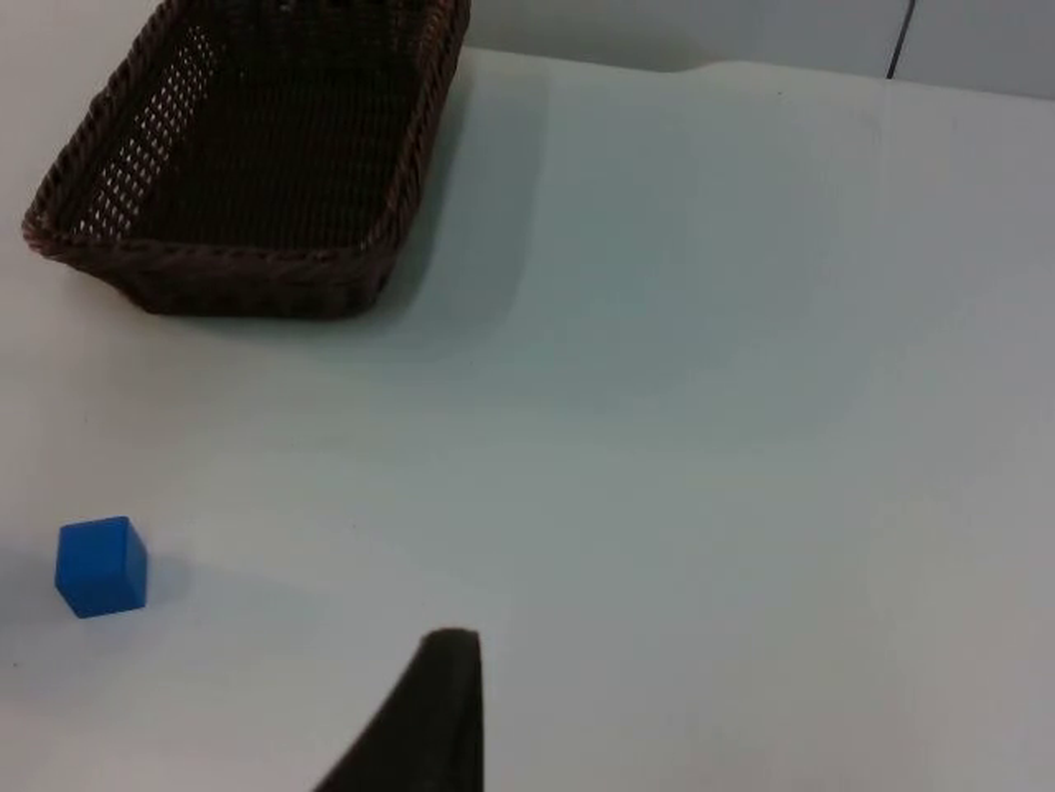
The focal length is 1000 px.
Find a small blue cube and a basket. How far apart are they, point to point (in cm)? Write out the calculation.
Small blue cube: at (101, 566), depth ~ 42.0 cm
Basket: at (264, 149), depth ~ 63.3 cm
Gap in the image plane ~ 23.2 cm
Depth gap = 63.3 - 42.0 = 21.3 cm
Distance = sqrt(gap in the image plane**2 + depth gap**2) = sqrt(23.2**2 + 21.3**2) = 31.5 cm
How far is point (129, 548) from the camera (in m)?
0.431
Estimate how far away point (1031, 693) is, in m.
0.419
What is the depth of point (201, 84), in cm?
65.2
